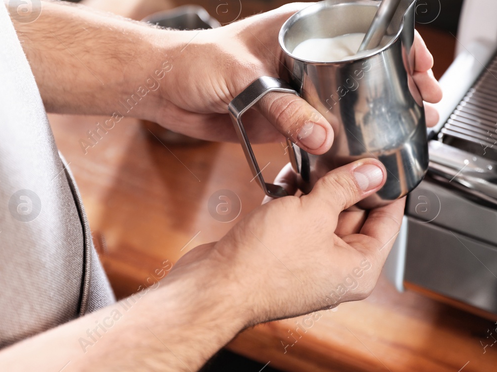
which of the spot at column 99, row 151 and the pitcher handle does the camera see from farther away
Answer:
spot at column 99, row 151
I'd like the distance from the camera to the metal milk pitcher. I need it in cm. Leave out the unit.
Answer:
47.4
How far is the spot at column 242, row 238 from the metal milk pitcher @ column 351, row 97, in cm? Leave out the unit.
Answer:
10.3
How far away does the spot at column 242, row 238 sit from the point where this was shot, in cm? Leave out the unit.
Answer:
50.0
